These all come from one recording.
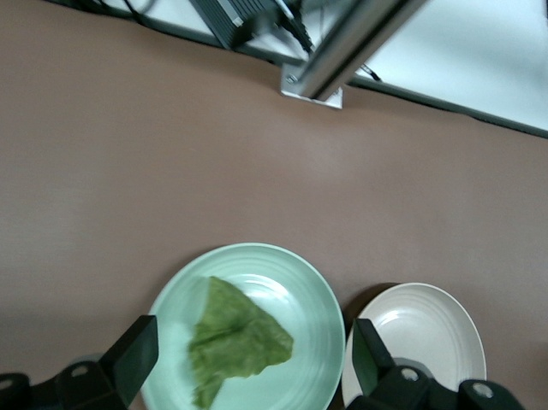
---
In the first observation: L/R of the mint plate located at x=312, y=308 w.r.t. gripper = Right
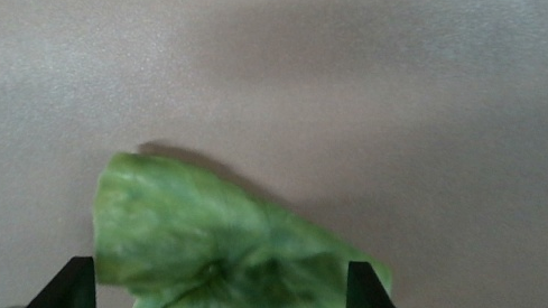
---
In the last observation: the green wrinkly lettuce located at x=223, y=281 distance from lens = 16 centimetres
